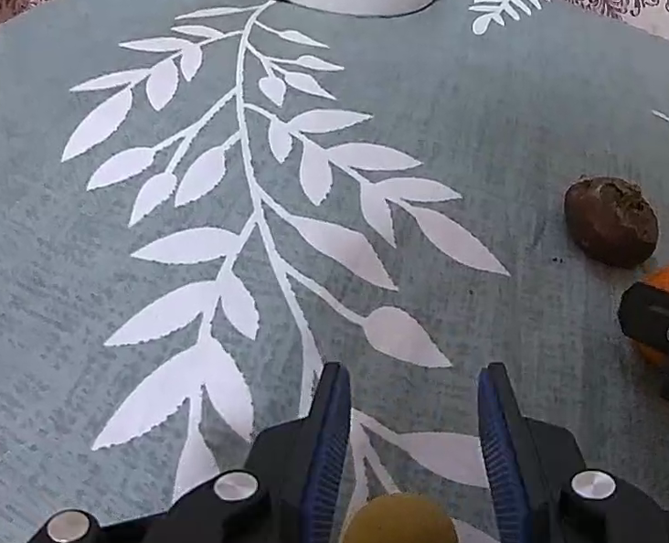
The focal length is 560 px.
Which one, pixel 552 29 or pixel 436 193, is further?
pixel 552 29

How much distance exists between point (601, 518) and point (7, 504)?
131mm

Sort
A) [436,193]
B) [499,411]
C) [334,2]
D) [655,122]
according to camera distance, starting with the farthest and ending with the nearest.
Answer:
[334,2] → [655,122] → [436,193] → [499,411]

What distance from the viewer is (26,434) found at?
13.0 centimetres

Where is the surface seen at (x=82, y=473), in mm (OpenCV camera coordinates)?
(-65, 51, 127)

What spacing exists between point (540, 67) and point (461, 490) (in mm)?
281

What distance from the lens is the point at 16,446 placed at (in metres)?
0.127

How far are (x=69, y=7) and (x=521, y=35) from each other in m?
0.307

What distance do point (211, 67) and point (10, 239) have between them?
0.140 metres

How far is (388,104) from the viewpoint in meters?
0.263

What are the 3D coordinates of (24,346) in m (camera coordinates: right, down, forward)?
(-0.093, 0.023, 0.148)

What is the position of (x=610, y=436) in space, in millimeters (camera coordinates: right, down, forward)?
(83, 52, 151)

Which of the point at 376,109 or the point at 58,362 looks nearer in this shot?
the point at 58,362

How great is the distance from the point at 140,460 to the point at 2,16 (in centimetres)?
76.2

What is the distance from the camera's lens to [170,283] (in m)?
0.173

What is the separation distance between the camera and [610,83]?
32.2 cm

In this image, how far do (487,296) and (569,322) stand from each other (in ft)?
0.102

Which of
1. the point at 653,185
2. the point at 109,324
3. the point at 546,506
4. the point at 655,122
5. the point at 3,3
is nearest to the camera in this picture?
the point at 546,506

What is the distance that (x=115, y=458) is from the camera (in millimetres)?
132

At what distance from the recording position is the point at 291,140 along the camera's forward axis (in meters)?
0.234

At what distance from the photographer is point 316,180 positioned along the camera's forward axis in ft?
0.717

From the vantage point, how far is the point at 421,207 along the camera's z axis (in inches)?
8.44

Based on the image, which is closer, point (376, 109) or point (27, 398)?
point (27, 398)
